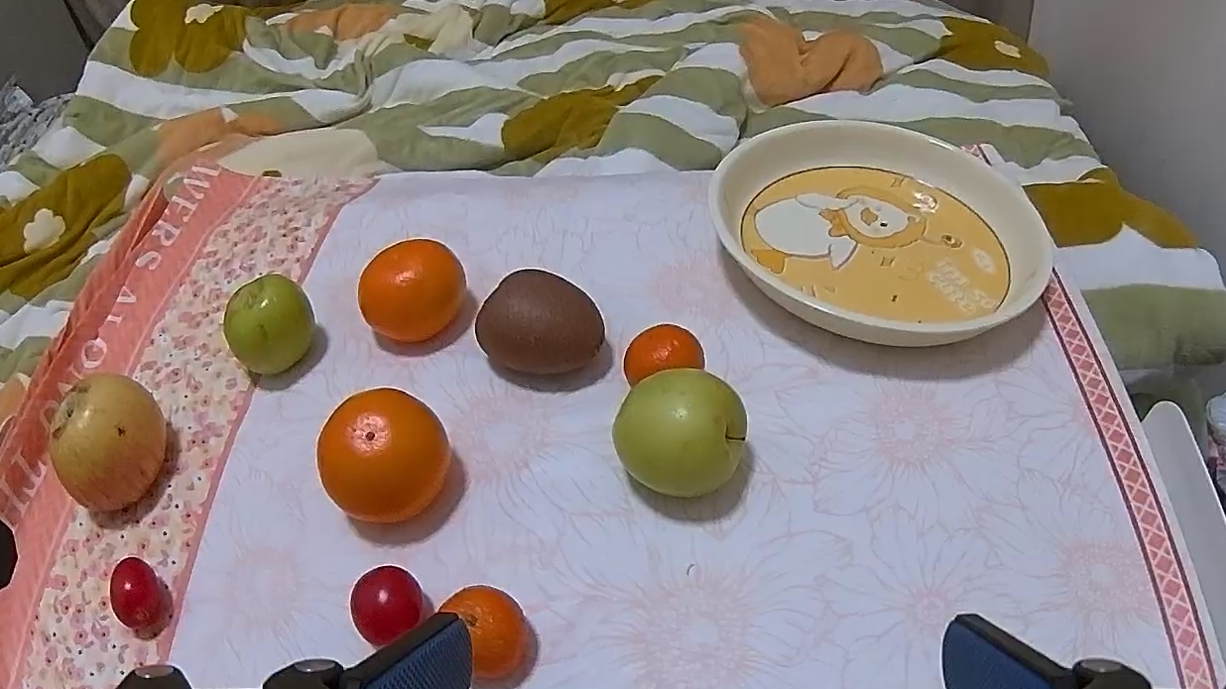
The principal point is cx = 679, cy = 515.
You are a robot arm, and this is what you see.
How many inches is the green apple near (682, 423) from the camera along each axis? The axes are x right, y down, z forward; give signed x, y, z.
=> (-0.3, -0.4, 11.5)
